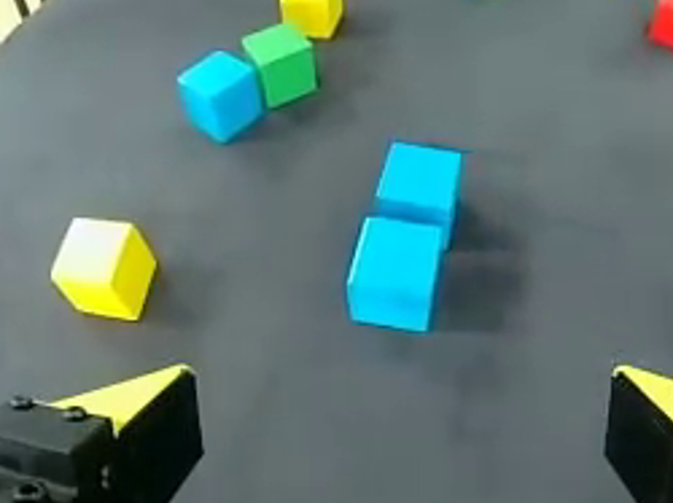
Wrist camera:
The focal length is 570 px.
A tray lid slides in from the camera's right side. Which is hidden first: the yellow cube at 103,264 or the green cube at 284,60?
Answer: the green cube
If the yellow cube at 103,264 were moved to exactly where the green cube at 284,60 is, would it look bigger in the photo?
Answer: no
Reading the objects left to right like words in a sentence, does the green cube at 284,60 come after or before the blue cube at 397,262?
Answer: before
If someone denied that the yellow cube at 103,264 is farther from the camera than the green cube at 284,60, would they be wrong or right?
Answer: right
